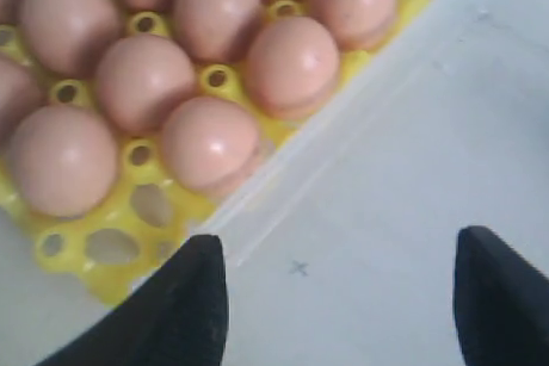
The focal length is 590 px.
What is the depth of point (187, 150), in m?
0.237
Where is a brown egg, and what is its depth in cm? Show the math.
Location: (63, 150)
Edges: (62, 105), (62, 216)
Apparent size = 216 - 105 = 111 px
Actual size: about 4.6 cm
Depth = focal length * actual size / apparent size = 590 * 4.6 / 111 = 24.5 cm
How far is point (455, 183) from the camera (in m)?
0.303
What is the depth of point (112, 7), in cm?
28.2
